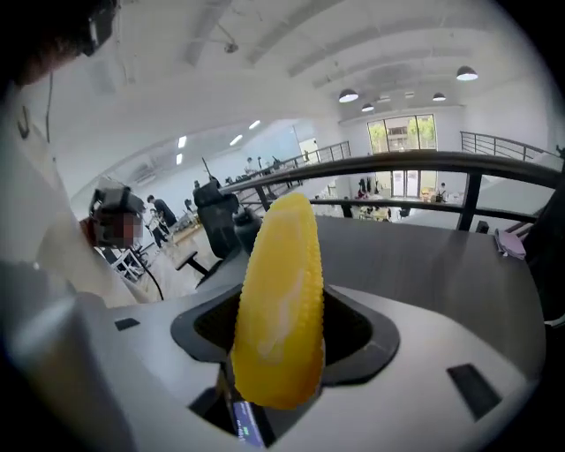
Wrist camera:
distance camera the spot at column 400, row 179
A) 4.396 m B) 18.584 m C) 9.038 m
A) 4.396 m
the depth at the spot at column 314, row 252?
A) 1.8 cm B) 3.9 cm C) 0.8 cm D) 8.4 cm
D) 8.4 cm
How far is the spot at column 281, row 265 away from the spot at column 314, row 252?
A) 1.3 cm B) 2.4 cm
B) 2.4 cm
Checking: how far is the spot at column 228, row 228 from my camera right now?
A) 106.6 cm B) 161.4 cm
A) 106.6 cm
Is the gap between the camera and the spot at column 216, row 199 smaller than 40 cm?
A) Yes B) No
B) No
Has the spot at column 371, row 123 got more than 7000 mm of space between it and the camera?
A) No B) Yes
A) No
